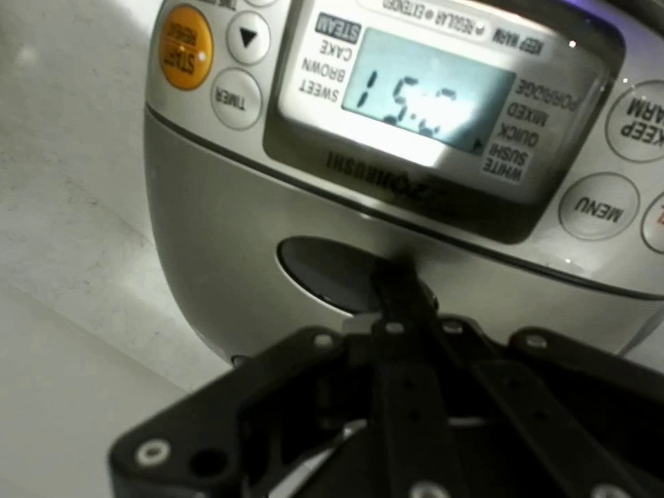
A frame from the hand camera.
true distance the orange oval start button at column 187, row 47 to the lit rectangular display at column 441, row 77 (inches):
3.1
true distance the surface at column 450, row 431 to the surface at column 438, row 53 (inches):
4.1
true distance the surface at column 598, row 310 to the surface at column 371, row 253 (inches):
2.9
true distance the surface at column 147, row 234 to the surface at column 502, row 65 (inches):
26.2
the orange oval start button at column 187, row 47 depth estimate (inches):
6.3
